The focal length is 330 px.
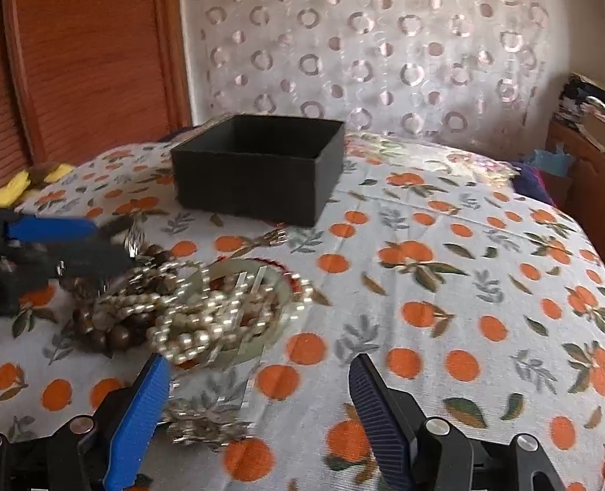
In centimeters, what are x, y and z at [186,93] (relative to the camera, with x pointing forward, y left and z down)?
(214.9, 81.3, -113.8)

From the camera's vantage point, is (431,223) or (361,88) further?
(361,88)

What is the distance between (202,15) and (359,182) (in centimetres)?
226.8

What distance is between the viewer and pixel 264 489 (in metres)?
0.105

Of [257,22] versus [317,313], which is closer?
[317,313]

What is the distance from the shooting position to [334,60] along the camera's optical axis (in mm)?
1863

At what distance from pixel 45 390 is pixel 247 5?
233.8 cm

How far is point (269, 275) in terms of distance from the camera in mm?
194

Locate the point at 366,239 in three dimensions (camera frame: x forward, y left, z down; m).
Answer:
(0.249, -0.049, -0.005)

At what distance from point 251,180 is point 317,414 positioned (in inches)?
6.85

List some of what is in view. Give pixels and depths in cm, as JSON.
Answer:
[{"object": "wooden headboard", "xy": [73, 49], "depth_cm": 72.0}, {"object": "silver hairpin", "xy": [202, 428], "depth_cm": 12.3}]

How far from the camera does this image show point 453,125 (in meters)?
1.869

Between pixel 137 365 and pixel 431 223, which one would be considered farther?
pixel 431 223

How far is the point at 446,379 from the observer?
150 millimetres

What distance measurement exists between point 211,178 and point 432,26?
2.022m

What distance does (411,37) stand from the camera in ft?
5.391

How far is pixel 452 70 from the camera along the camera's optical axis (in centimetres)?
167.9

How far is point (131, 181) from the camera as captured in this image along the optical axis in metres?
0.346
